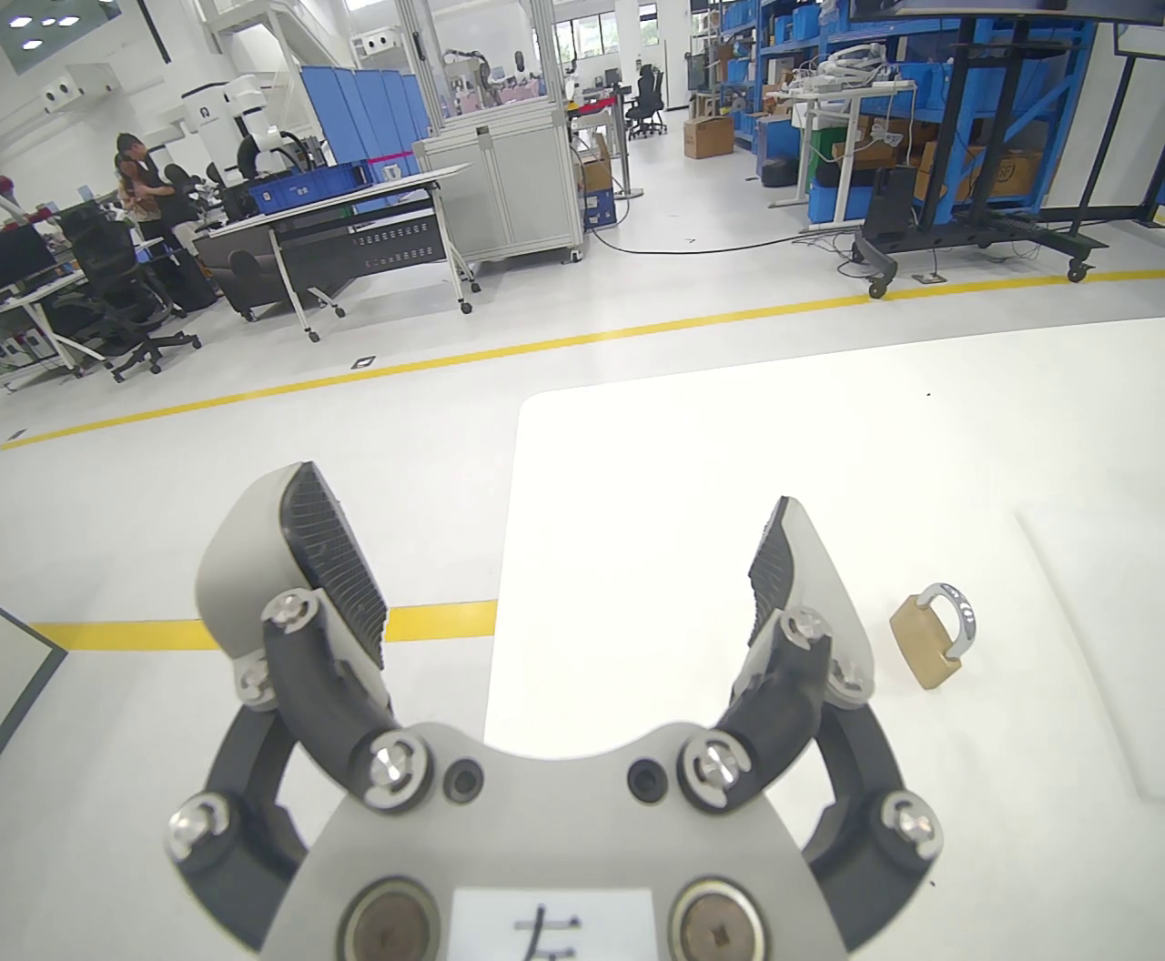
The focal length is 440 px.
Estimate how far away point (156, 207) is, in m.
3.335
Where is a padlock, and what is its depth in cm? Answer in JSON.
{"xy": [928, 649], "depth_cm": 23.6}
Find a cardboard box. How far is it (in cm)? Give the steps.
Location: (710, 135)
Endpoints: (684, 137), (734, 137)
Size in pixels = 734 - 684 = 50 px
True size: about 57.9 cm
Distance = focal length * true size / size in pixels = 440 * 57.9 / 50 = 509.5 cm
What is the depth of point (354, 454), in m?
1.811
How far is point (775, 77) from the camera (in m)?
3.893
